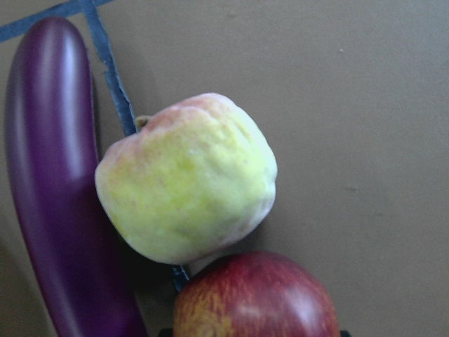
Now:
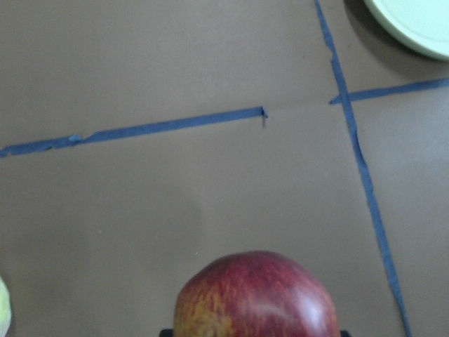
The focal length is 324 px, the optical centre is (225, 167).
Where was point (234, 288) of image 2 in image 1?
moved
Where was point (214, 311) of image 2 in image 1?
moved
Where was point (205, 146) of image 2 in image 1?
out of view
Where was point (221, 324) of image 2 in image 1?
moved
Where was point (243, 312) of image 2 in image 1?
moved
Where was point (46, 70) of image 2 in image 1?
out of view
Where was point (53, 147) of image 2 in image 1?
out of view
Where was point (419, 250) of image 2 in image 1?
out of view
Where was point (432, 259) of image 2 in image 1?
out of view
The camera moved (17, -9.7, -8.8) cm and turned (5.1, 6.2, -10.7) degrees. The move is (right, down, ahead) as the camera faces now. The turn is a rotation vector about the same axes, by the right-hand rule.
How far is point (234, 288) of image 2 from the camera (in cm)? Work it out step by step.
In image 1: it moved, so can't triangulate
Depth ≈ 13.8 cm
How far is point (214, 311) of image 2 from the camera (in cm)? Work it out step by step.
In image 1: it moved, so can't triangulate
Depth ≈ 13.4 cm
